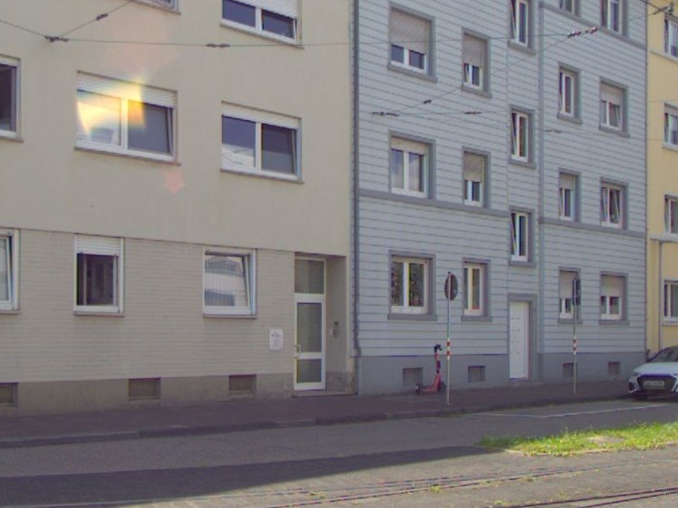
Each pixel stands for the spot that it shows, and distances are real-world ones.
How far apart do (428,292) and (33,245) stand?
11.4m

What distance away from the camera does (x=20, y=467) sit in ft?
28.2

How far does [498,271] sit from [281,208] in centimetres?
842

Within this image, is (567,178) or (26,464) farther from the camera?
(567,178)

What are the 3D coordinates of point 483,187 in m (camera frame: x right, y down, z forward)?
(3.95, -1.76, 25.59)

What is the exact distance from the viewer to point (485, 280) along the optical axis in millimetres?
25392

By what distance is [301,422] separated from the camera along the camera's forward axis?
15237mm

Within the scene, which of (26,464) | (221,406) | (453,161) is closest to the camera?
(26,464)

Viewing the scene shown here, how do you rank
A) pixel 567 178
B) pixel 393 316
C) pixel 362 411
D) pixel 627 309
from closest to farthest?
pixel 362 411 → pixel 393 316 → pixel 567 178 → pixel 627 309

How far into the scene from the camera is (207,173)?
60.2 feet

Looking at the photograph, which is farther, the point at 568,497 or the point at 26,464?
the point at 26,464

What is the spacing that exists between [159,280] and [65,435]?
5112mm

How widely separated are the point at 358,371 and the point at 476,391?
290cm

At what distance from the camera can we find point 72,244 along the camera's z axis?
16090 millimetres

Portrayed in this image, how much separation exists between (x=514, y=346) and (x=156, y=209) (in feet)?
44.2

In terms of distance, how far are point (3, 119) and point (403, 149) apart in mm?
11302

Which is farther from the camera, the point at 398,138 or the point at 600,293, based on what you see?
the point at 600,293

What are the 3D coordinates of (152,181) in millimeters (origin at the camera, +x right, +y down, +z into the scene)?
(-3761, -1406, 17319)

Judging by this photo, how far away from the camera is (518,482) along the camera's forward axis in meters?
9.14

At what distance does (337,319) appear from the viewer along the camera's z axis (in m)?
21.2

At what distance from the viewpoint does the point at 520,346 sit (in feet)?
89.0

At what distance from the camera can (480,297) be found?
83.2ft

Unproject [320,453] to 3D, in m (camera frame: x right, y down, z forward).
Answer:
(-0.23, 2.28, 10.28)
